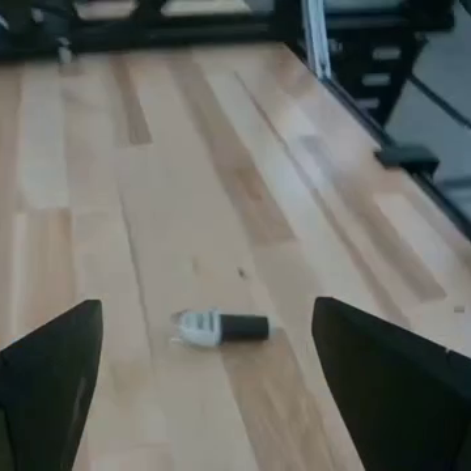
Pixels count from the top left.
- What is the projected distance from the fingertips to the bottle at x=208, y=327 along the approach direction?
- Roughly 5.4 in.
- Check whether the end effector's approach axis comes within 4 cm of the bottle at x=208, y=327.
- No
